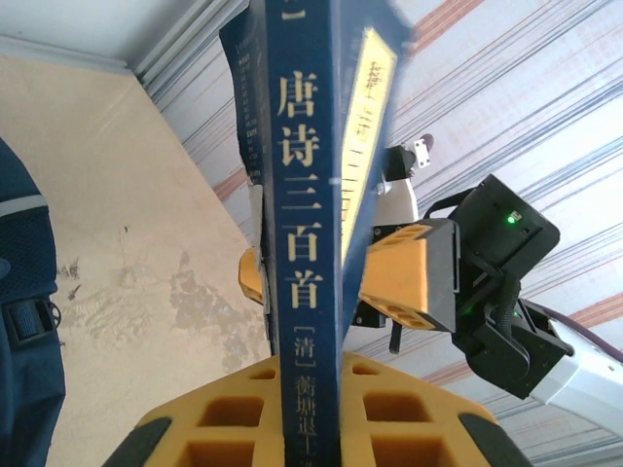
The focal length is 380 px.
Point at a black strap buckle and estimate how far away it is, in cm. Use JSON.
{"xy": [29, 318], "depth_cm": 28.5}
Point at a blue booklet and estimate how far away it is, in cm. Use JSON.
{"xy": [314, 65], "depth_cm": 4.8}
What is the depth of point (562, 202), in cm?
57.3
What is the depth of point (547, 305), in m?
0.618
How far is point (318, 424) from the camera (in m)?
0.058
